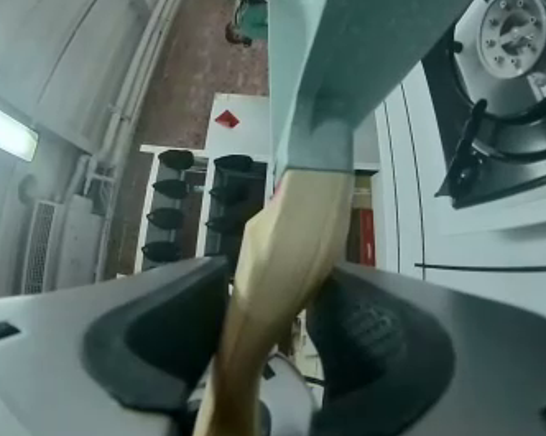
1. Could you estimate how far the handle located at (273, 280) is from the camera, in metres? Leave out the unit.
0.09
2. Estimate the camera's range to the spot at (161, 214). I need it in metres. Leave out the unit.
1.56
3. How far does the spot at (66, 22) lie from the point of view of this shot, in metres? Leave out the unit.
1.21
4. the spot at (411, 226) vs the spot at (68, 22), which is further away
spot at (68, 22)
5. Is the spot at (186, 344) less than 0.2m away from where the picture was taken? Answer yes or no.
yes
6. From where the camera is, is the spot at (145, 231) the more distant one compared to the spot at (132, 53)? Answer yes or no.
no
7. Measure the straight-line distance from the spot at (132, 53) to the handle located at (273, 280). I need it in metres. Leave out the unit.
3.17
